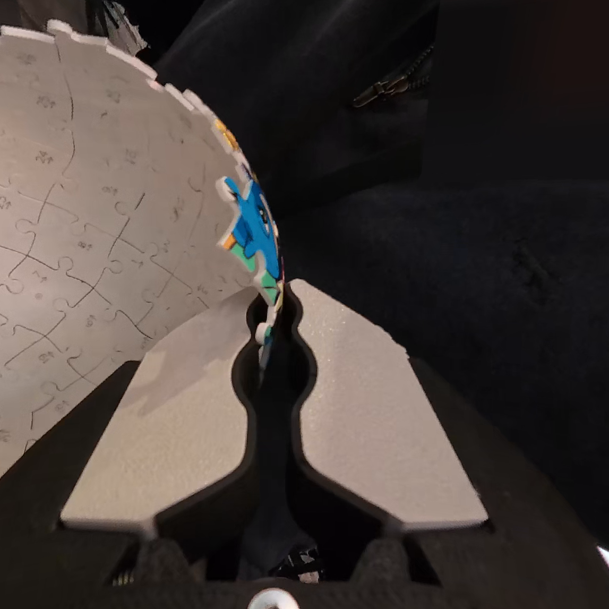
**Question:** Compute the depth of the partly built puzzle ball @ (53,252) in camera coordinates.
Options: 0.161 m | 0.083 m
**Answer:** 0.161 m

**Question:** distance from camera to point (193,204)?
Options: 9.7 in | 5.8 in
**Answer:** 5.8 in

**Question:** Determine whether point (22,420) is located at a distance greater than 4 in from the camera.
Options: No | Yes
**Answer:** Yes

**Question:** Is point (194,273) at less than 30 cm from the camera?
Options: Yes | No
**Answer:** Yes

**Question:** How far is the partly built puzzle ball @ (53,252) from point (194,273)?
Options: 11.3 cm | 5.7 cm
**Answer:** 5.7 cm

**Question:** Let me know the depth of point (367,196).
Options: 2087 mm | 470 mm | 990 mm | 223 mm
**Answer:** 223 mm

